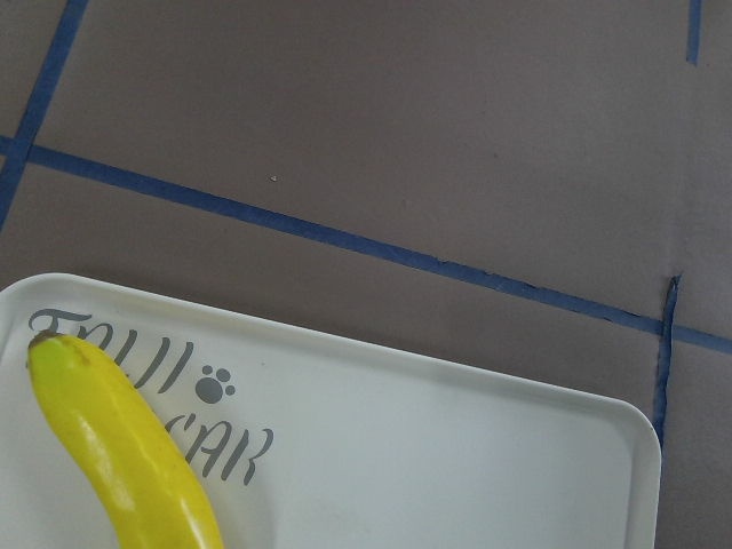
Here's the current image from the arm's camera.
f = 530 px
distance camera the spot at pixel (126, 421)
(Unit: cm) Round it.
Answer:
The depth is 24 cm.
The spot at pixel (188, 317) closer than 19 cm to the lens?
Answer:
no
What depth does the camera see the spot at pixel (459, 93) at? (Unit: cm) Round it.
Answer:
I'd say 34 cm.
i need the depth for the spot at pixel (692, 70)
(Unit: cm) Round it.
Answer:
Close to 40 cm.
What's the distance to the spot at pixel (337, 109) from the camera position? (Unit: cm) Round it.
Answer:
I'd say 32 cm.
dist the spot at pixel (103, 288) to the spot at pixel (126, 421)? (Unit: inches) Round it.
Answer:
3 in or so.
